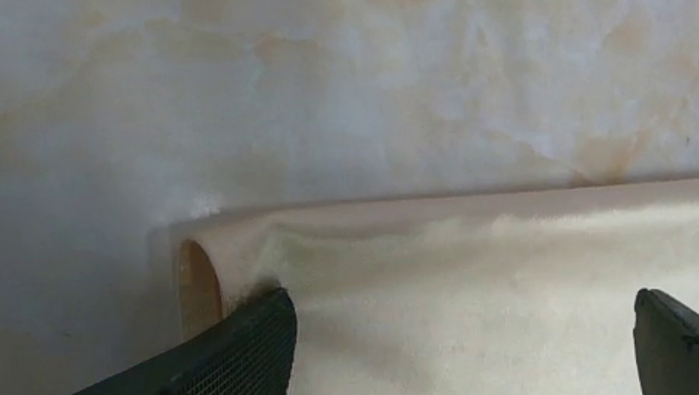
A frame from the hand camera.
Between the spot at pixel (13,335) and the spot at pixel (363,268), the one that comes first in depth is the spot at pixel (13,335).
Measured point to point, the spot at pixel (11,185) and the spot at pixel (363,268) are 3.1 in apart.
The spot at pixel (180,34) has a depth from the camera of 5.7 in.
